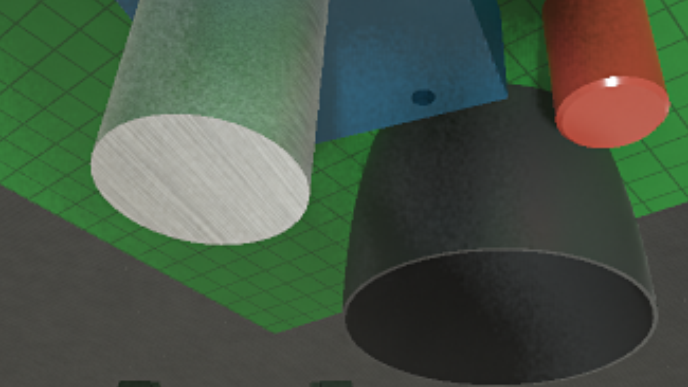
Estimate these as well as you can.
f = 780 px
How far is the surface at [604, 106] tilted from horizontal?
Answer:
Approx. 0 deg
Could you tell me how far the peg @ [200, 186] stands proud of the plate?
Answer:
Approx. 7 cm
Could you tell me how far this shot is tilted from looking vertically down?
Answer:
Approx. 54 deg
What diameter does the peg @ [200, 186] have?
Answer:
Approx. 4 cm
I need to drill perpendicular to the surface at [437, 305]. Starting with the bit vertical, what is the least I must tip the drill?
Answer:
Approx. 86 deg
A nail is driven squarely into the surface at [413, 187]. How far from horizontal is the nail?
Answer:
Approx. 4 deg
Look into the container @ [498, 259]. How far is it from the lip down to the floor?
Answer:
Approx. 7 cm
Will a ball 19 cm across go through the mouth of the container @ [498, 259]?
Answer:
No
